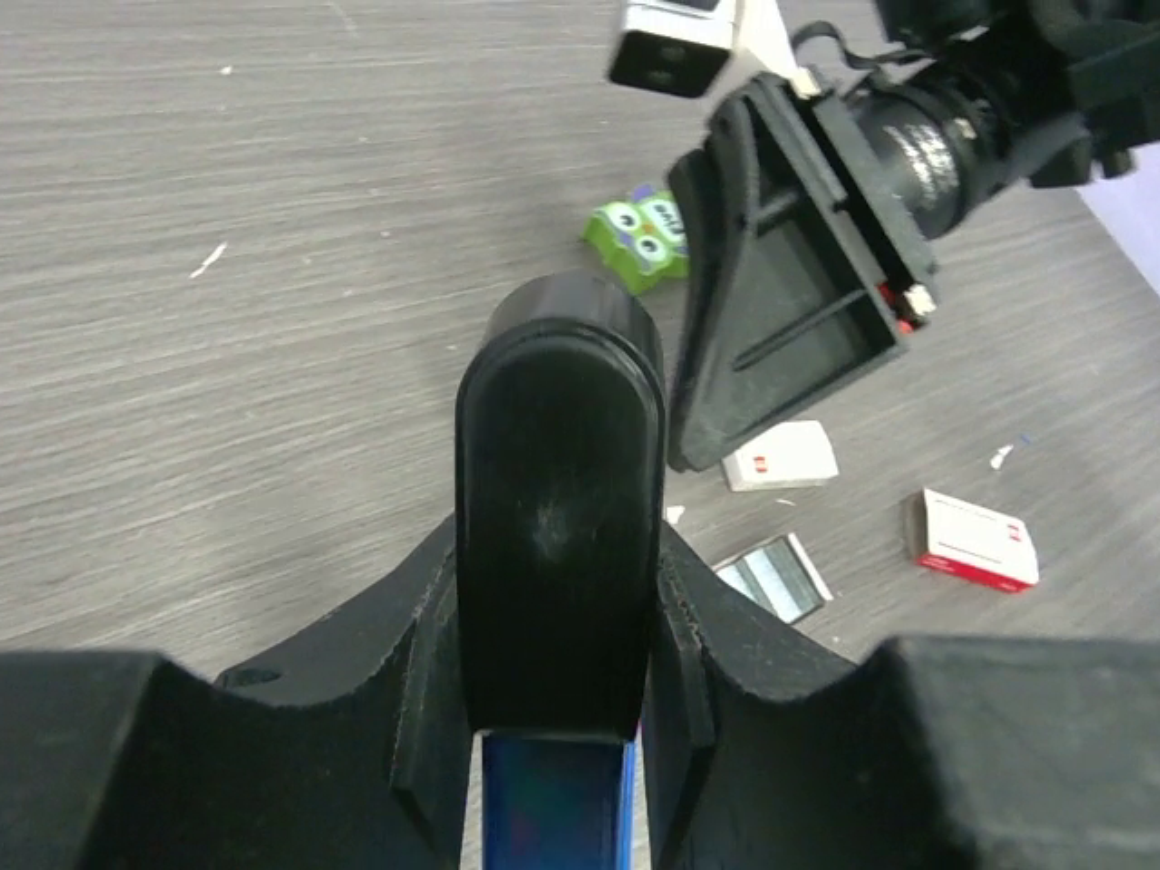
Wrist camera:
1. Estimate the actual length of the red-and-white box @ (972, 542). Measure in cm. Roughly is fine.
approx. 7 cm
